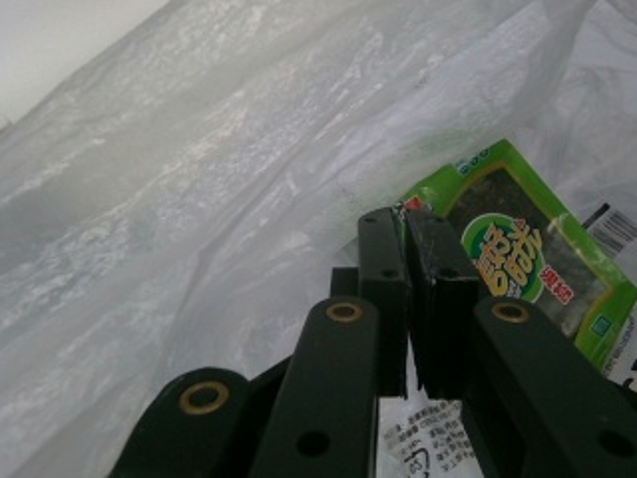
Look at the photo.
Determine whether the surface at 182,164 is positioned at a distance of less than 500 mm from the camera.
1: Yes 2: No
1
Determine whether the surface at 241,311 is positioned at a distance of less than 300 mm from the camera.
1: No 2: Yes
2
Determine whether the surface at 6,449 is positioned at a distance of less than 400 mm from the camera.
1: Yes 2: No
1
